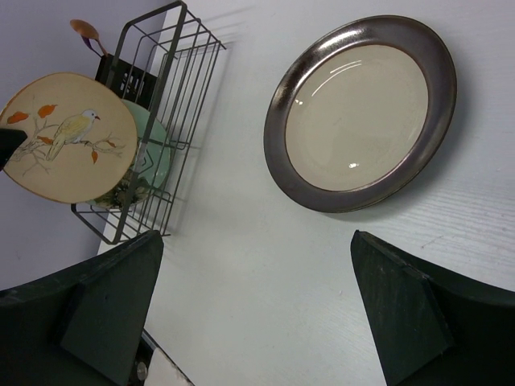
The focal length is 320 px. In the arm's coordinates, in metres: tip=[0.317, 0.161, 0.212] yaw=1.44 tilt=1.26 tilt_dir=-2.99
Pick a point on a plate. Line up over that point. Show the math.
Plate: at (362, 108)
Where the gripper would land: (406, 262)
Gap right in the picture ~ -0.015 m
Gap up in the picture ~ 0.163 m
Picture right, in the arm's axes = (cos(yaw), sin(yaw)) = (cos(1.44), sin(1.44)) = (0.130, 0.991)
Picture up, in the arm's axes = (-sin(yaw), cos(yaw)) = (-0.991, 0.130)
Move = gap right * picture right + gap up * picture up = -0.015 * (0.130, 0.991) + 0.163 * (-0.991, 0.130) = (-0.163, 0.006) m
New position = tip + move = (0.317, 0.161) + (-0.163, 0.006) = (0.154, 0.167) m
Length of the move = sqrt((-0.163)**2 + 0.006**2) = 0.163 m
Lined up before the move (within 0.02 m)? 0.163 >= 0.02, so no
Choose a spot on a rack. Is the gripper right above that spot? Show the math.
Rack: at (162, 80)
Where the gripper would land: (406, 262)
Gap right in the picture ~ -0.279 m
Gap up in the picture ~ 0.283 m
Picture right, in the arm's axes = (cos(yaw), sin(yaw)) = (cos(1.44), sin(1.44)) = (0.130, 0.991)
Picture up, in the arm's axes = (-sin(yaw), cos(yaw)) = (-0.991, 0.130)
Move = gap right * picture right + gap up * picture up = -0.279 * (0.130, 0.991) + 0.283 * (-0.991, 0.130) = (-0.317, -0.240) m
New position = tip + move = (0.317, 0.161) + (-0.317, -0.240) = (0.000, -0.079) m
Length of the move = sqrt((-0.317)**2 + (-0.240)**2) = 0.398 m
Lined up (within 0.02 m)? 0.398 >= 0.02, so no
